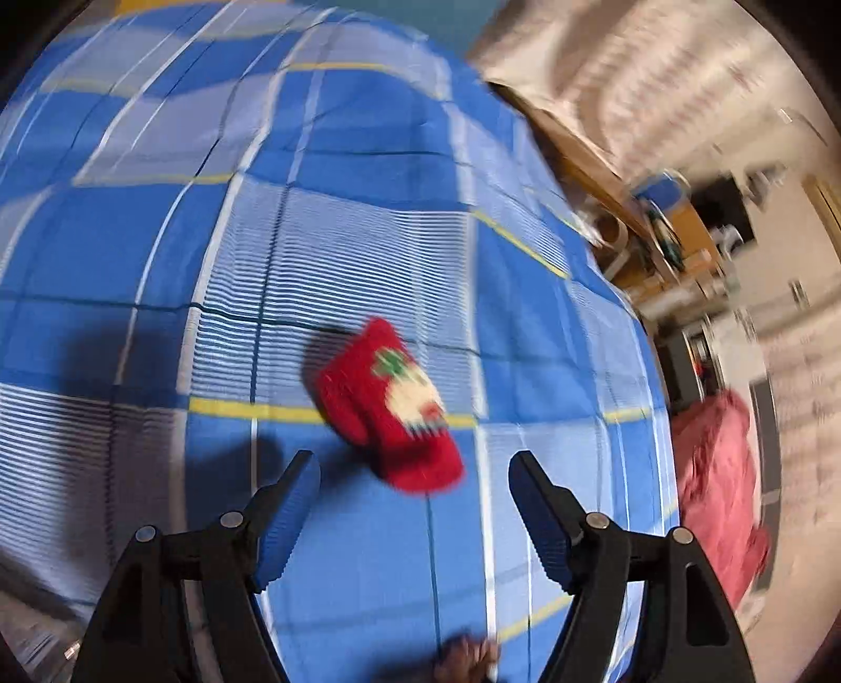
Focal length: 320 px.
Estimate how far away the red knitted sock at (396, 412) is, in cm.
15.8
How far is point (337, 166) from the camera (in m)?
0.215
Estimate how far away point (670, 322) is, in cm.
189.7
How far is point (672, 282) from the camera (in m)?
1.157
